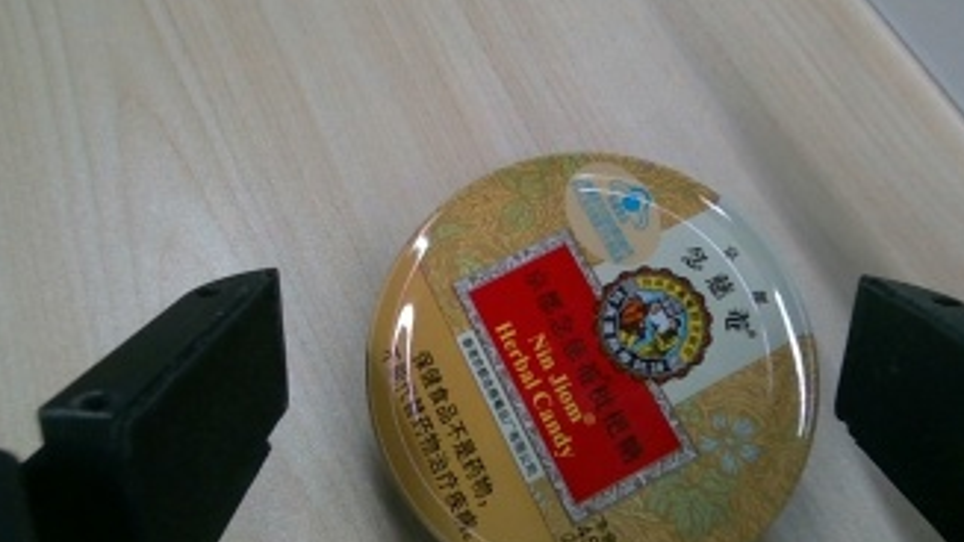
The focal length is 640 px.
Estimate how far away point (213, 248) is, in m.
0.134
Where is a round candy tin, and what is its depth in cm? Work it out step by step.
Location: (591, 346)
Edges: (369, 377), (815, 377)
Span in the image = 815 - 369 = 446 px
Physical span: about 6.9 cm
Distance from the camera = focal length * physical span / span in the image = 640 * 6.9 / 446 = 9.9 cm
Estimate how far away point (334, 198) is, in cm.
13.6
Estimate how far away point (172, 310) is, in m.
0.076
